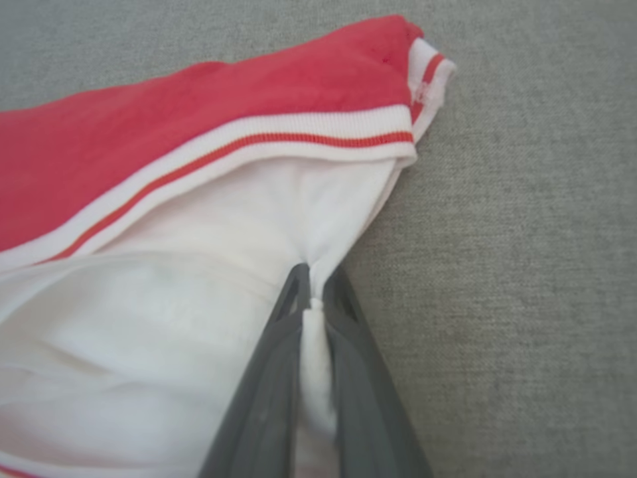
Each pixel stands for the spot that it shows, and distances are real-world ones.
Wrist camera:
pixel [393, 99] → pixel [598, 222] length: 2.8 inches
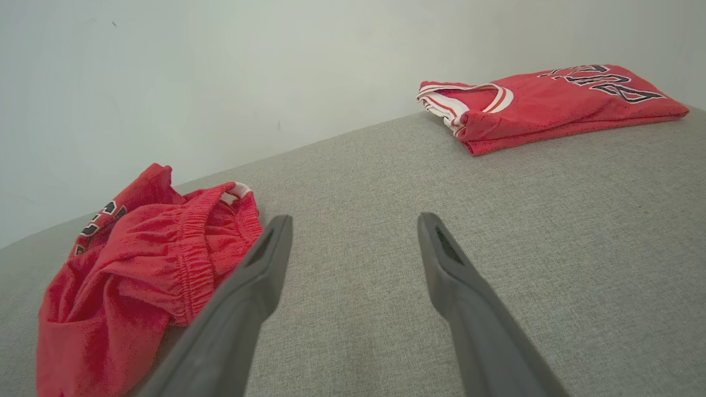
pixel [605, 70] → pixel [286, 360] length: 16.6 inches
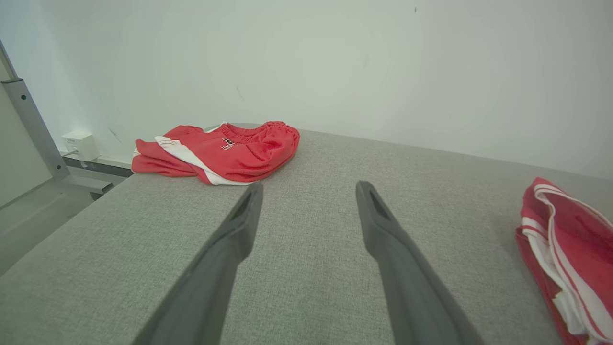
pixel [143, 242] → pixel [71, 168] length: 34.9 inches
